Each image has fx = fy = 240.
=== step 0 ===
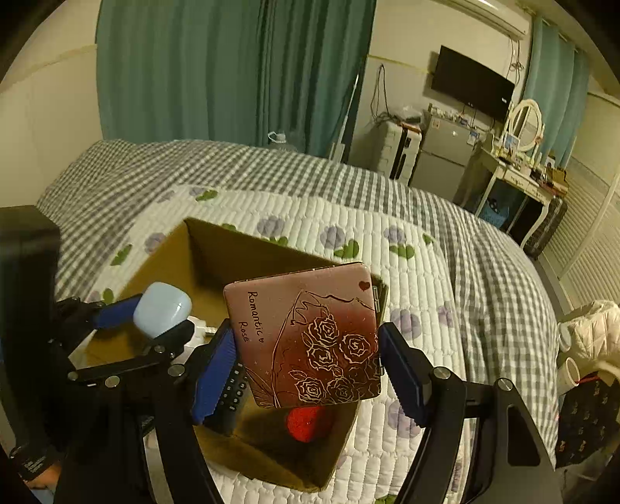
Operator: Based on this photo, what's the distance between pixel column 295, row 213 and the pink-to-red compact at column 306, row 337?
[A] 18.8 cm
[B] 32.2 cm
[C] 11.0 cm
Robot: B
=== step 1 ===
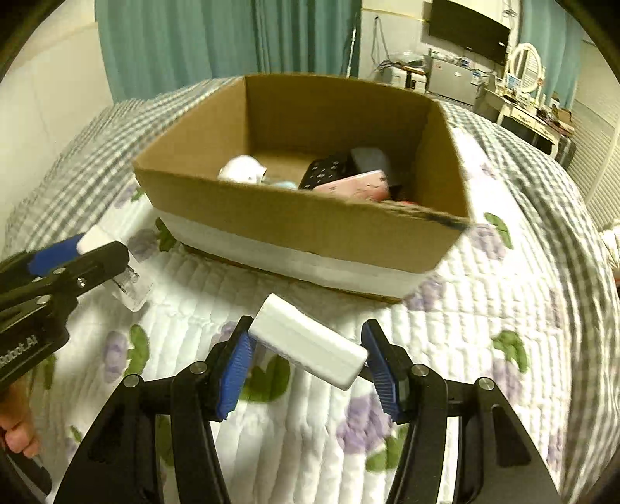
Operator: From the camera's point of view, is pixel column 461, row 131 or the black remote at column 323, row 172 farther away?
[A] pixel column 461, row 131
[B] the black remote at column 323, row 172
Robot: A
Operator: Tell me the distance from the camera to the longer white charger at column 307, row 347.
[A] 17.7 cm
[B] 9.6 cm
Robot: B
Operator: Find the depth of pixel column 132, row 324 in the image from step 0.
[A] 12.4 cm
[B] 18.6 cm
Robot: B
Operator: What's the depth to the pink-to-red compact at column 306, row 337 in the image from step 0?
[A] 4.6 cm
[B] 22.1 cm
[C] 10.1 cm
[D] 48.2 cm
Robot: C
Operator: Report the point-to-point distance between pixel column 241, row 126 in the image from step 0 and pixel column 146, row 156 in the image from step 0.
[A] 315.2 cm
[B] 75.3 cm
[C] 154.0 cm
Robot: C
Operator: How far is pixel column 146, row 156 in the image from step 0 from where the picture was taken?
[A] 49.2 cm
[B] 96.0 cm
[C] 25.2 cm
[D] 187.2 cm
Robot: A
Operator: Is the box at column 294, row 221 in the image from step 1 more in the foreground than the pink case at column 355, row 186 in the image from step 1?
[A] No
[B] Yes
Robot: B
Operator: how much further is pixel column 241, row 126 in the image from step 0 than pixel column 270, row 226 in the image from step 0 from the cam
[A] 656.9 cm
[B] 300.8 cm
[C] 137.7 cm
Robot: C
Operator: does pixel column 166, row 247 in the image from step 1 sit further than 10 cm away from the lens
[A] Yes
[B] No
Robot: A
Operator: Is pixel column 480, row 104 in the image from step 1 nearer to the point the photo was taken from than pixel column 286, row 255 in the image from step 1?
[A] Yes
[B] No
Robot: B
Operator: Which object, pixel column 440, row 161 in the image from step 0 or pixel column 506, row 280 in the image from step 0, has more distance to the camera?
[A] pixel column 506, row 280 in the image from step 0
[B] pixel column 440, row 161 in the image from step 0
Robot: B
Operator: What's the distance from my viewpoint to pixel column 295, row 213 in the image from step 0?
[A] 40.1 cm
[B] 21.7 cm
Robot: A
